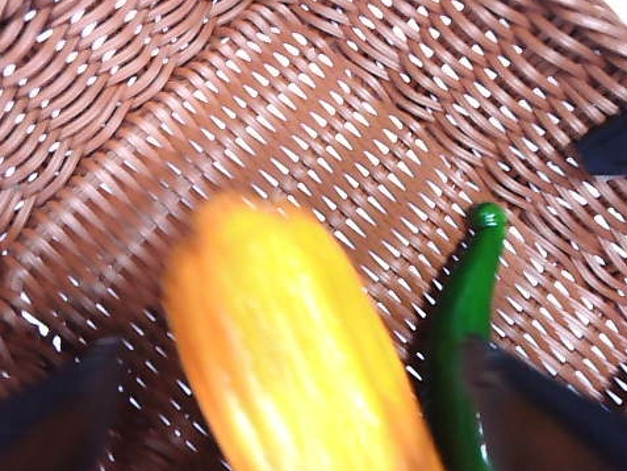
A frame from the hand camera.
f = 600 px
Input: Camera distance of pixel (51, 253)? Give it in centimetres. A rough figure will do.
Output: About 19 centimetres.
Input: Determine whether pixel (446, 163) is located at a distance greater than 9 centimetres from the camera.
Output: yes
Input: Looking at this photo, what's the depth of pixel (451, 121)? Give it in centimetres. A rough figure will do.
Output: Estimated at 21 centimetres.
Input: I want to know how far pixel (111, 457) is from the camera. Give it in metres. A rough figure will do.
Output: Around 0.19 metres.
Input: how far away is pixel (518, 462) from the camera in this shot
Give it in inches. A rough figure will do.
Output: Looks like 4 inches.
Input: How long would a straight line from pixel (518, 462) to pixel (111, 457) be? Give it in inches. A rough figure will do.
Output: The distance is about 5 inches.
